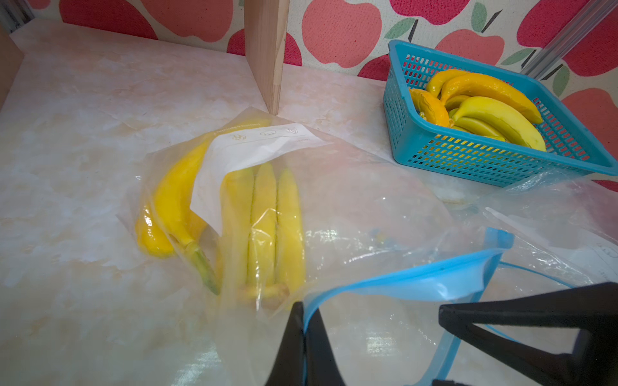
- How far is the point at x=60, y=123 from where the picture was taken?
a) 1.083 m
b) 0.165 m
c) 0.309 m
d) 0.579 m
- c) 0.309 m
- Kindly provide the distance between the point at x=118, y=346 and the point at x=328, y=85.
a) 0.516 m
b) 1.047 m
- a) 0.516 m
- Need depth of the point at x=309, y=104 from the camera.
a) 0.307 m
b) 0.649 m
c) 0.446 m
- c) 0.446 m
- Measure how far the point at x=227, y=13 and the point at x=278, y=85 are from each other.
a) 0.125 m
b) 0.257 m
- b) 0.257 m
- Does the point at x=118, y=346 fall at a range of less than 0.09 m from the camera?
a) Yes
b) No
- b) No
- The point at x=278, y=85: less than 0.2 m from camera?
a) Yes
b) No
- b) No
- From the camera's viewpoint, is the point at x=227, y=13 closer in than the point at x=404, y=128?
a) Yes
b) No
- b) No
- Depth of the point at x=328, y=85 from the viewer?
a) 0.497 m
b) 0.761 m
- a) 0.497 m
